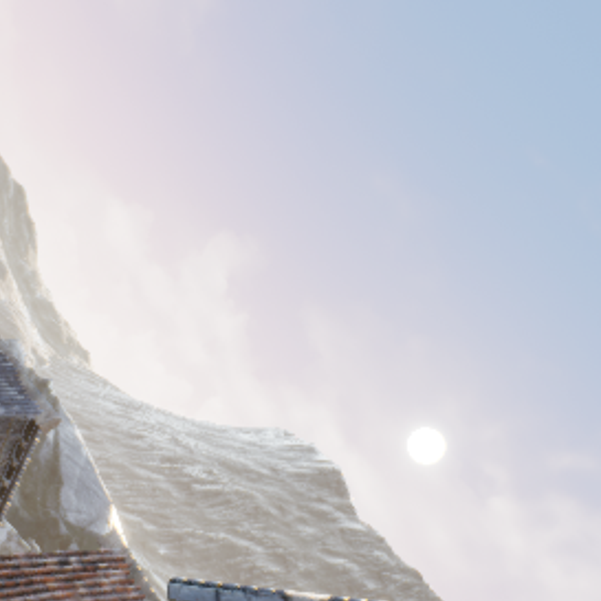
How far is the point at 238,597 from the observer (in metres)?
2.83

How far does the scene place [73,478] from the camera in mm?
31028

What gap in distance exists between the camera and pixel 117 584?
32.7 feet

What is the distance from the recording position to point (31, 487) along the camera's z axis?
96.2 feet

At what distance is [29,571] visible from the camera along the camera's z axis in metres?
9.36

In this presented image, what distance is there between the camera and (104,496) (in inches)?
1266

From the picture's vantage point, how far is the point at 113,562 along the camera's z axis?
34.1ft

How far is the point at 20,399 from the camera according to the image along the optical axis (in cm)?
1307
